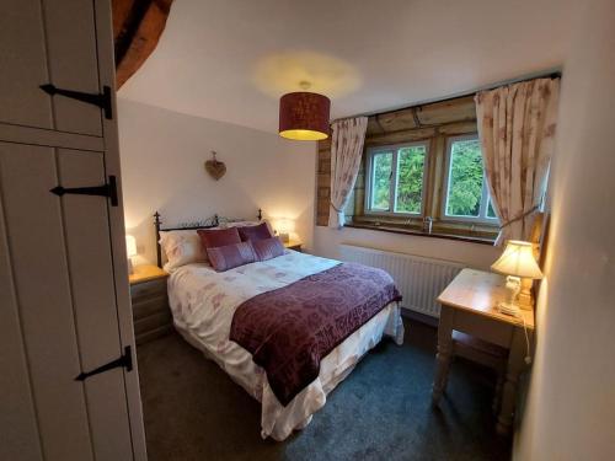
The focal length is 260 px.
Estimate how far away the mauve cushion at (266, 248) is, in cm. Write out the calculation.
Edge pixels: (254, 251), (283, 244)
Physical span: about 33.1 cm
Span in the image = sqrt((283 - 254)^2 + (251 - 244)^2) = 30 px
Depth = focal length * physical span / span in the image = 260 * 33.1 / 30 = 286.9 cm
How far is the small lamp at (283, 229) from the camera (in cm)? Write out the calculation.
Edge pixels: (284, 218), (284, 244)
Physical span: about 38.9 cm
Span in the image = 244 - 218 = 26 px
Depth = focal length * physical span / span in the image = 260 * 38.9 / 26 = 389.0 cm
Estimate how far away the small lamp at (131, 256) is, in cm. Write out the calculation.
Edge pixels: (128, 233), (131, 274)
Physical span: about 37.9 cm
Span in the image = sqrt((131 - 128)^2 + (274 - 233)^2) = 41 px
Depth = focal length * physical span / span in the image = 260 * 37.9 / 41 = 240.3 cm
